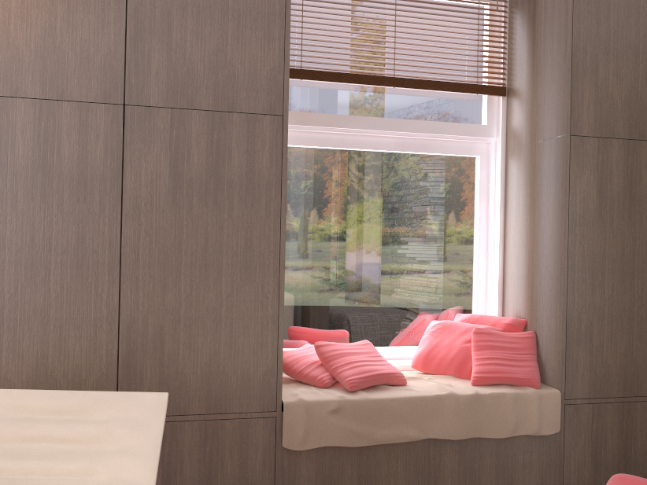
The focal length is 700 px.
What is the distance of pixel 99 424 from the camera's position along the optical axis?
7.00 feet

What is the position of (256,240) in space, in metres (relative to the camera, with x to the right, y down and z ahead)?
(-0.30, -0.01, 3.08)

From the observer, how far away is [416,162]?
13.2 feet

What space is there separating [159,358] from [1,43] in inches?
56.7

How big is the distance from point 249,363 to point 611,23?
2468mm

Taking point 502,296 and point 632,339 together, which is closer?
point 632,339

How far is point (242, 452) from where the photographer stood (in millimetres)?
3070

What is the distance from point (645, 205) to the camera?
11.7ft

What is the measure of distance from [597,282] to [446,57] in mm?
1481

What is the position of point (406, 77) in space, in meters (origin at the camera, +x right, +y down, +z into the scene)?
(0.47, -0.94, 3.95)

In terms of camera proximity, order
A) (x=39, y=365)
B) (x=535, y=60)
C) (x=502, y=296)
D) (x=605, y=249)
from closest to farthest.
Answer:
(x=39, y=365), (x=605, y=249), (x=535, y=60), (x=502, y=296)

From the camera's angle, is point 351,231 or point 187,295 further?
point 351,231

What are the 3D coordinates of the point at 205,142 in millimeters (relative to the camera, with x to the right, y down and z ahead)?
(-509, -433, 3021)

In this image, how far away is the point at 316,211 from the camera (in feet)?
12.8

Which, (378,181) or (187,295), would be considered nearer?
(187,295)

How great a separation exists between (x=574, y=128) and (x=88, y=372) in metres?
2.55

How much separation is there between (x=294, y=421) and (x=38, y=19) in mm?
2016

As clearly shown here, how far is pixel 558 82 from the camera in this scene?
11.6ft

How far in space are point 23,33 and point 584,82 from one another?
2.61 m

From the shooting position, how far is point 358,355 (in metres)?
3.52

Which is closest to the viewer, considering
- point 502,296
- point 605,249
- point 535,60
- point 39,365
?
point 39,365

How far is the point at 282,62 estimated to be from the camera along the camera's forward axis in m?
3.10

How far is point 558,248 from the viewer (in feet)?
11.5
